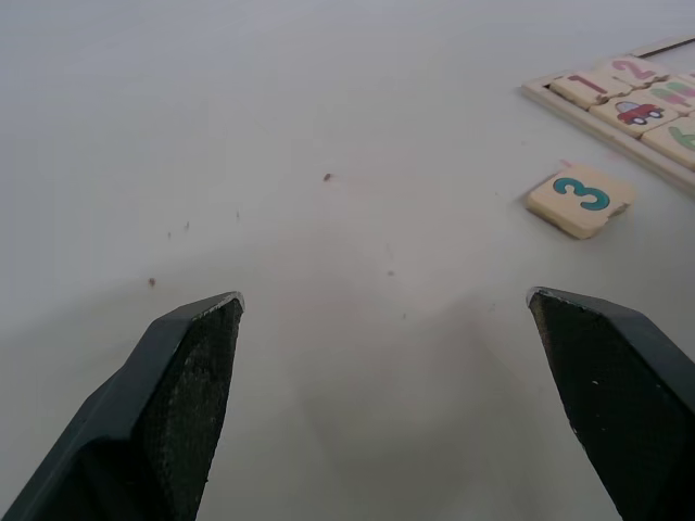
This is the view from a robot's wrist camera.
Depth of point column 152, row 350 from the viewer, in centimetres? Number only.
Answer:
6.6
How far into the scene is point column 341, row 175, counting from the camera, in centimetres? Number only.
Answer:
17.1
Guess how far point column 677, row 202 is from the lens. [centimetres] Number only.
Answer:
16.8
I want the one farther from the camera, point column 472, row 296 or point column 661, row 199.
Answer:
point column 661, row 199
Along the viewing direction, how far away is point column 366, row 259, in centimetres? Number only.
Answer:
14.2
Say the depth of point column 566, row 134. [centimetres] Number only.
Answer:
19.8
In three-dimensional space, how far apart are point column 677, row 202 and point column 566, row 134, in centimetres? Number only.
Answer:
5.5
